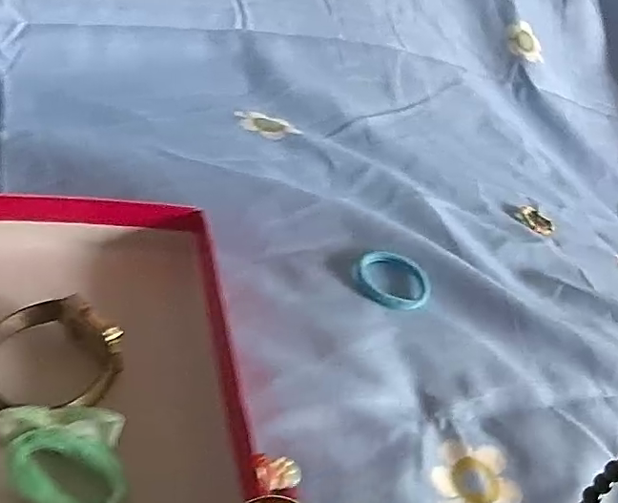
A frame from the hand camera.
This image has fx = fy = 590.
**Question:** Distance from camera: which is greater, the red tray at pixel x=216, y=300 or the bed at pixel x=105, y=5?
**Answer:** It's the bed.

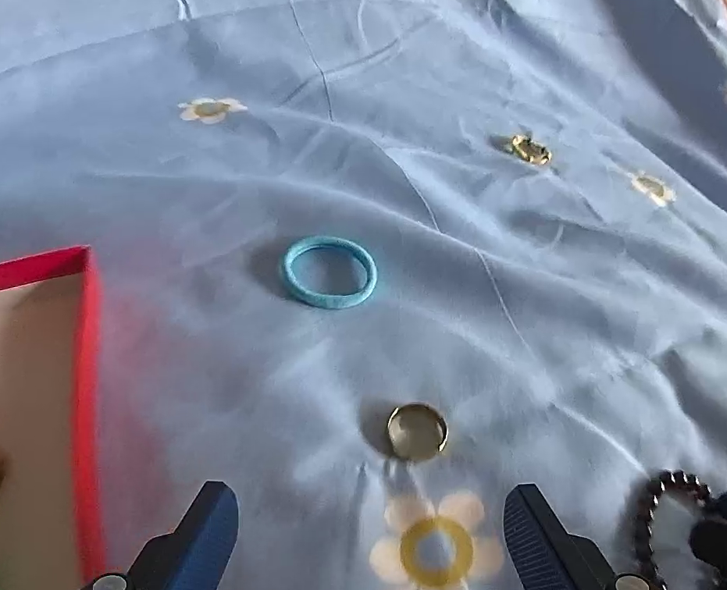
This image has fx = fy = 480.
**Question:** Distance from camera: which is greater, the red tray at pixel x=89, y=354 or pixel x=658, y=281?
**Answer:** It's pixel x=658, y=281.

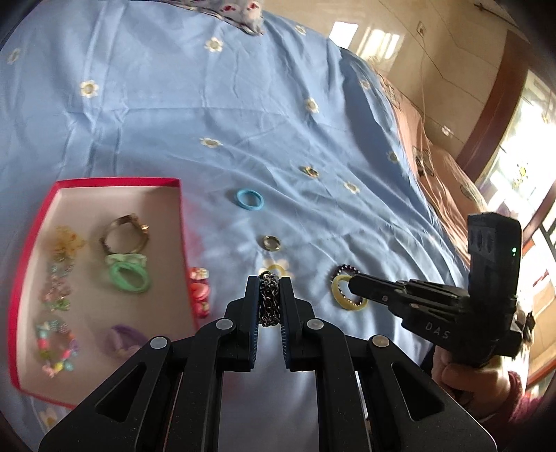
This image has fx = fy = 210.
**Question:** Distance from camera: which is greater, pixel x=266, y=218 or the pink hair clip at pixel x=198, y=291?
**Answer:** It's pixel x=266, y=218.

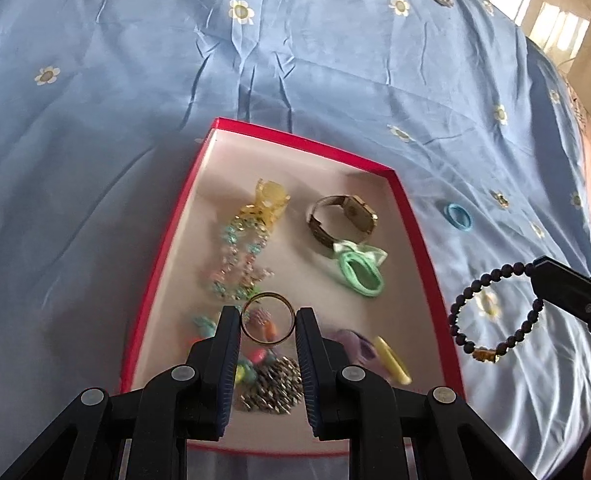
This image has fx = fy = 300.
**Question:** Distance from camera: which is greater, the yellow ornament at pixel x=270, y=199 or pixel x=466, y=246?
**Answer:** It's pixel x=466, y=246.

